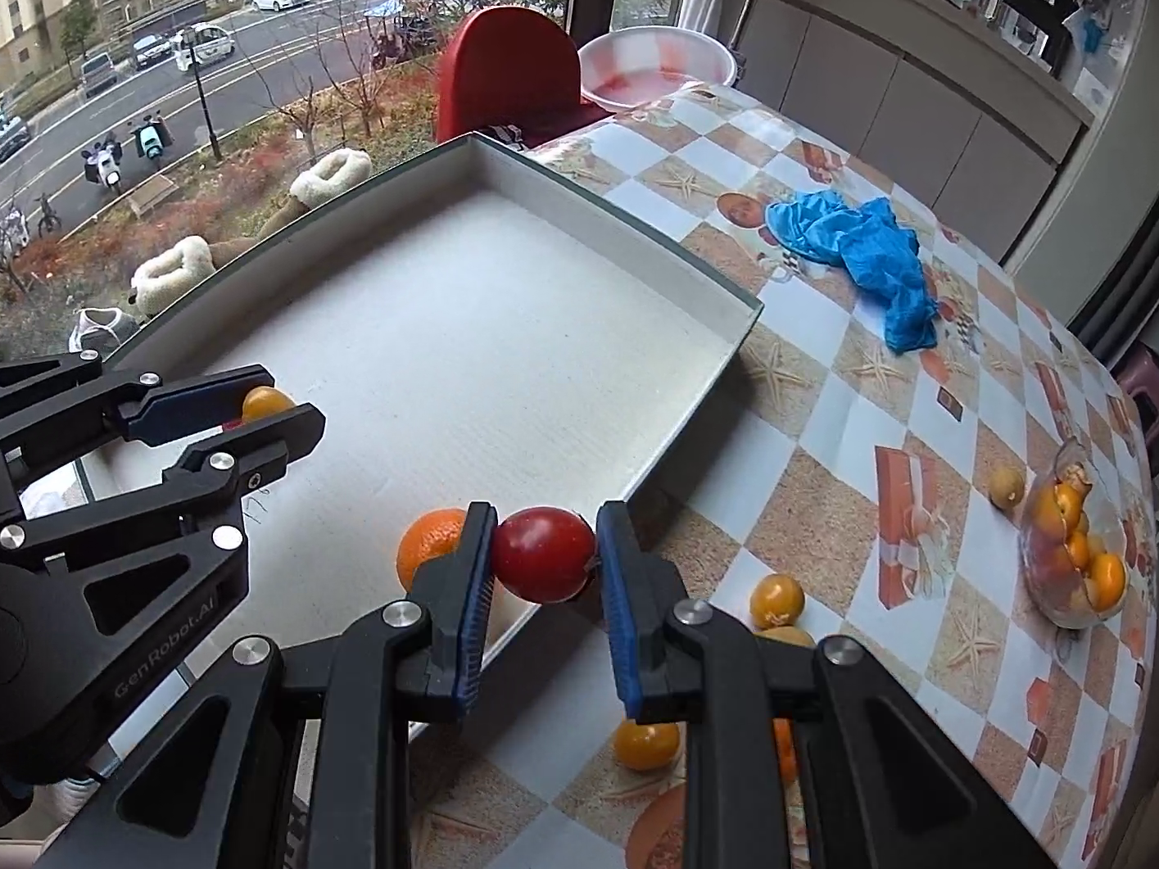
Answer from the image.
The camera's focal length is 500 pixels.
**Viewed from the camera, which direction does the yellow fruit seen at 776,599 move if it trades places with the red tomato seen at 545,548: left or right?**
left

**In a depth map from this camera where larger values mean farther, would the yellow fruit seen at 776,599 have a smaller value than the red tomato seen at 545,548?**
no

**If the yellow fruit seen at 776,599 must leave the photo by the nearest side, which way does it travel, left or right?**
right

